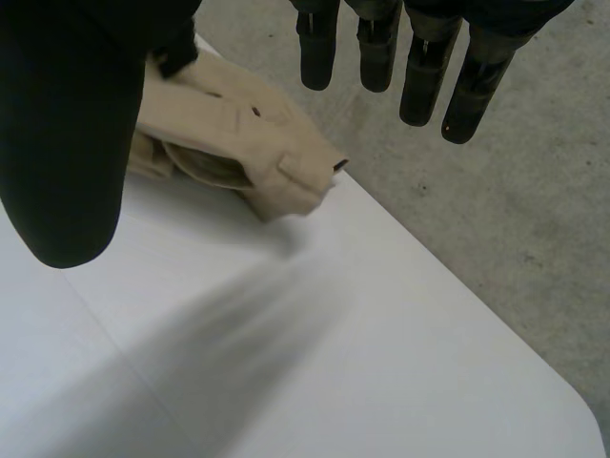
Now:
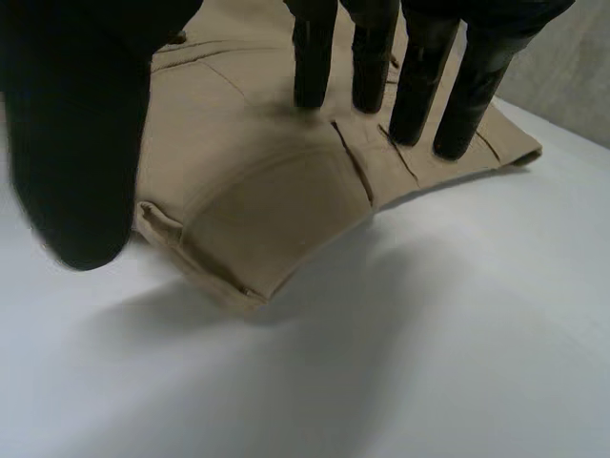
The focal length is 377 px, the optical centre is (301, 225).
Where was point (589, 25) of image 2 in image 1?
[361, 85]
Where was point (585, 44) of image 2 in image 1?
[358, 100]
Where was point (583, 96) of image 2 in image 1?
[353, 142]
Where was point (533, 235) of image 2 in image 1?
[189, 286]
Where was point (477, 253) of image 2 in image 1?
[114, 306]
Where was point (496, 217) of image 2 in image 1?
[162, 268]
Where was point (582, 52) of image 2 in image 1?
[356, 105]
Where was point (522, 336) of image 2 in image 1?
[103, 385]
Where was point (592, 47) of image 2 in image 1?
[361, 103]
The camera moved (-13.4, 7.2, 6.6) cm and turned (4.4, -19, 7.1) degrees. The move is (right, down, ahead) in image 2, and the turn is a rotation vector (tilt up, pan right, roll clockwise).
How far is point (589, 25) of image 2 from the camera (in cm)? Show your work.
Same point in image 1: (361, 85)
Lens distortion: small
Without the rotation = (361, 85) rotated by (-4.4, 19, -7.1) degrees = (479, 89)
Shift in x = 479 - 589 = -110 px
Pixels from centre = 479 - 301 = 178 px
Depth = (focal length * move right - pixels from centre * move ahead) / shift = (377 * (-13.4) - 178 * 6.6) / (-110) = (-5051.8 - 1174.8) / (-110) = -6226.6 / (-110) = 56.6 cm
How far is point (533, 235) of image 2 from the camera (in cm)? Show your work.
Same point in image 1: (189, 286)
Lens distortion: small
Without the rotation = (189, 286) rotated by (-4.4, 19, -7.1) degrees = (326, 319)
Shift in x = 326 - 533 = -207 px
Pixels from centre = 326 - 301 = 25 px
Depth = (focal length * move right - pixels from centre * move ahead) / shift = (377 * (-13.4) - 25 * 6.6) / (-207) = (-5051.8 - 165) / (-207) = -5216.8 / (-207) = 25.2 cm
